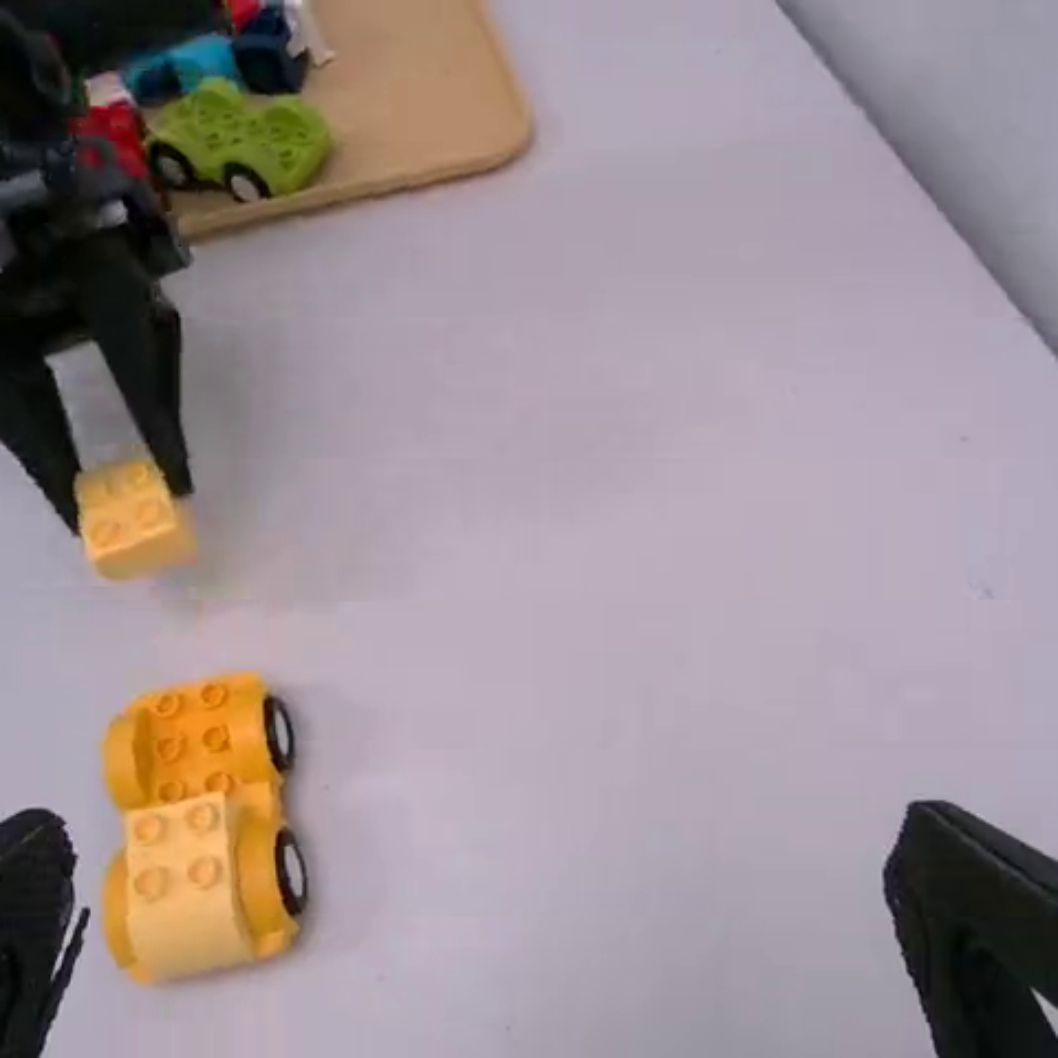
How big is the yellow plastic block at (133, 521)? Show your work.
Actual size ≈ 4.1 cm
Edge pixels: (115, 463), (150, 572)
Size in pixels = √((150 - 115)² + (572 - 463)²) = 114 px
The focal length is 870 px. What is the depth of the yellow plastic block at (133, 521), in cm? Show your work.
Depth = focal length · actual size / size in pixels = 870 · 4.1 / 114 = 31.3 cm
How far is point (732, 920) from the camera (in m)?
0.279
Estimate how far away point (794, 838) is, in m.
0.290
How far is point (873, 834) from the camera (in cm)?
28.9
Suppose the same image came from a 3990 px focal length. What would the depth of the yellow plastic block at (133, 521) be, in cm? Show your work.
Depth = focal length · actual size / size in pixels = 3990 · 4.1 / 114 = 143.5 cm
